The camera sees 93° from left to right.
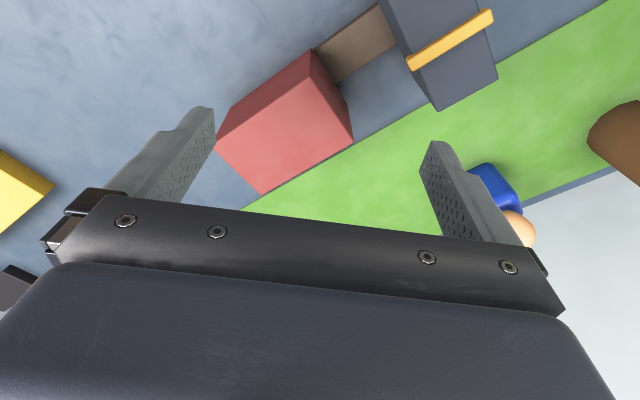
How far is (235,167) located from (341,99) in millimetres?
127

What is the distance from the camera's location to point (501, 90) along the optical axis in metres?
0.340

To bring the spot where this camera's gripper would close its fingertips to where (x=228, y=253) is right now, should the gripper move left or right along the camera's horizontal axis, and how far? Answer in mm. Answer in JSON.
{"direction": "left", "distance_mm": 21}

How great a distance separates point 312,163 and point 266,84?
0.313 ft

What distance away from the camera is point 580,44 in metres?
0.311

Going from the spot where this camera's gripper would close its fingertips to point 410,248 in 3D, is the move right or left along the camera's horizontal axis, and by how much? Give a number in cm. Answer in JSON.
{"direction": "right", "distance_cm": 2.1}

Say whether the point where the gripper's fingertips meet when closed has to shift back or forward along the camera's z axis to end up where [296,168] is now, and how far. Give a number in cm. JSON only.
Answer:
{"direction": "forward", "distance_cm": 12.9}

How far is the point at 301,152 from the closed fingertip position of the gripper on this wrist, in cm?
11.9

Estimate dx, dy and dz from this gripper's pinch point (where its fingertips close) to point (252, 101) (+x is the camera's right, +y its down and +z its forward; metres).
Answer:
(-0.065, -0.063, 0.131)

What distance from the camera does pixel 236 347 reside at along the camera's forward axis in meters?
0.051

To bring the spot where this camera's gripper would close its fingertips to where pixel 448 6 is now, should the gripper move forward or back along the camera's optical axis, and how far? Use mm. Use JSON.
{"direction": "forward", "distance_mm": 45}

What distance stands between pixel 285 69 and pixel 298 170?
10.1 cm

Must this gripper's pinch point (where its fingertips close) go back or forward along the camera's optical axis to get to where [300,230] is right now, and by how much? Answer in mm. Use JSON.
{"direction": "back", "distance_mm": 85}

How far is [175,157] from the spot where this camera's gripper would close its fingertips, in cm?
7.3

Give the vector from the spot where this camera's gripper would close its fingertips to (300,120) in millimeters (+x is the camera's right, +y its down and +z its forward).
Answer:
(-17, -36, 97)

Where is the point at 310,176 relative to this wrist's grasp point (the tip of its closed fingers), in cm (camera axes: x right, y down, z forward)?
(-1.4, -0.1, 25.3)

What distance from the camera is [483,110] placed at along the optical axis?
13.99 inches

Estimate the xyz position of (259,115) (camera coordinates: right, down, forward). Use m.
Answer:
(-0.050, -0.070, 0.255)

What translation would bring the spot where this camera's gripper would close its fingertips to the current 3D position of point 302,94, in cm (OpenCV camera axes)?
(-1.5, -5.3, 8.3)

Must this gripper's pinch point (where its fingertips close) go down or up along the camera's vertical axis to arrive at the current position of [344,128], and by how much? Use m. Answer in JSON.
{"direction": "up", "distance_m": 0.031}
